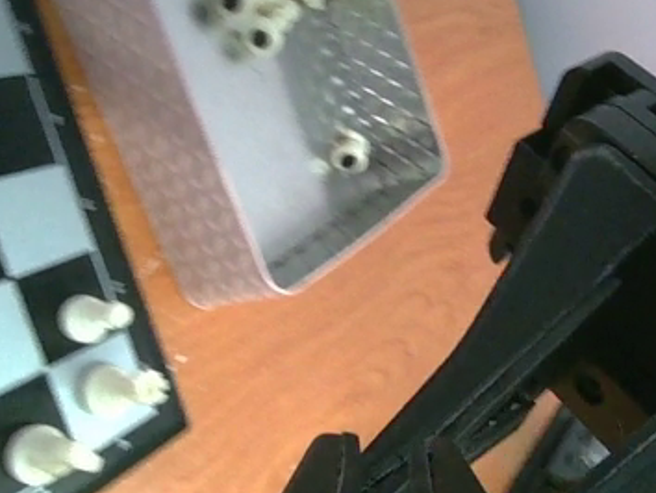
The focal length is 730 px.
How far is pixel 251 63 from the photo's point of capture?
367 millimetres

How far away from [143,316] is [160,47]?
9.9 centimetres

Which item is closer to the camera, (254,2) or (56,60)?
(56,60)

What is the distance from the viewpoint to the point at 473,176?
0.548 m

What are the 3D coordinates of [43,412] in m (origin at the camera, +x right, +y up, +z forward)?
(-0.091, -0.053, 0.241)

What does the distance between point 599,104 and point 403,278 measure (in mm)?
308

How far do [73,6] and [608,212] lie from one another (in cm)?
23.4

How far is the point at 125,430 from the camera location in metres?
0.263

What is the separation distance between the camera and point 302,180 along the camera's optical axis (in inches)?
15.12

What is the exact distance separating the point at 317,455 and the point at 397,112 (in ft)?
1.122

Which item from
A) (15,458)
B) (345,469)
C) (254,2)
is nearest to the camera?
(345,469)

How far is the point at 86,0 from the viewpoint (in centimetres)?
27.4

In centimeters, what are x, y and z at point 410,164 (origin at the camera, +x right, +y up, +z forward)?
(4.8, 4.8, 41.7)

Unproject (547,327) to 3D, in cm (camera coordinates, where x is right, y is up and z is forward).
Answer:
(3.4, -1.2, 11.0)

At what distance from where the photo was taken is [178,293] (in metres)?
0.312

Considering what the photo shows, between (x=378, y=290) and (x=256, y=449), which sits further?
(x=378, y=290)

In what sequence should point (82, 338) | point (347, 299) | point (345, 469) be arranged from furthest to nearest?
point (347, 299)
point (82, 338)
point (345, 469)

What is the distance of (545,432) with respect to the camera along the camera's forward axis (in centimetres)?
56.9

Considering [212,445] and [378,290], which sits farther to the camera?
[378,290]

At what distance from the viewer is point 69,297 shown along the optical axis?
25.4cm

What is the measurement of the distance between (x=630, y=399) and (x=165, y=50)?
0.196m

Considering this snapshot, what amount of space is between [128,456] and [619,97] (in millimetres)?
207

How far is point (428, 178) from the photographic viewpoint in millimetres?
404
